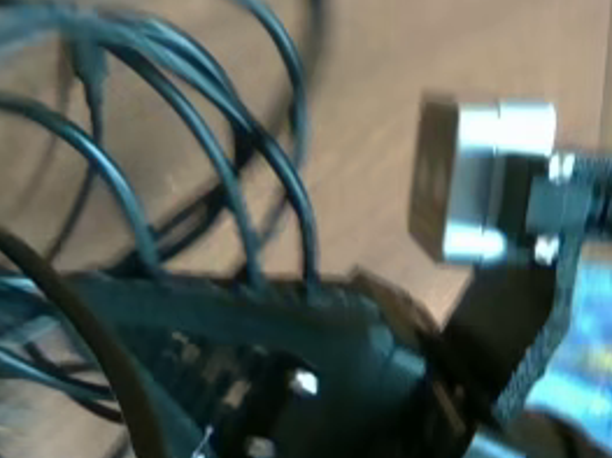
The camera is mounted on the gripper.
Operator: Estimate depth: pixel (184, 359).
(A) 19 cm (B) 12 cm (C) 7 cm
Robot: (A) 19 cm
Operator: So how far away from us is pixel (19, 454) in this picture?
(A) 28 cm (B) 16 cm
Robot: (A) 28 cm
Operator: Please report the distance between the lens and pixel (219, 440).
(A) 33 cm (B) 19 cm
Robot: (B) 19 cm
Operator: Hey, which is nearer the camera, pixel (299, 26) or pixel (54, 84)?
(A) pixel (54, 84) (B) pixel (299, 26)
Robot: (A) pixel (54, 84)
